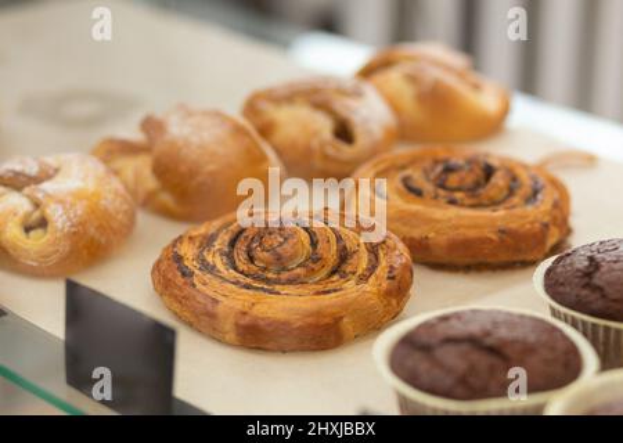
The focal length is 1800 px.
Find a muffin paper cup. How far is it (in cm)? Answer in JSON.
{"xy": [482, 406], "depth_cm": 65.1}
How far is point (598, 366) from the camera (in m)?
0.671
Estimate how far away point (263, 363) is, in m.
0.738
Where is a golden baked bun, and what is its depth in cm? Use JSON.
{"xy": [284, 284], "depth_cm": 75.4}
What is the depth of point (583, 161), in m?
0.944
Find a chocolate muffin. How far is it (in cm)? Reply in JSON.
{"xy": [483, 355], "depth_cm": 66.3}
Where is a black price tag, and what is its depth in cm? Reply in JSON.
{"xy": [118, 353], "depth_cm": 68.8}
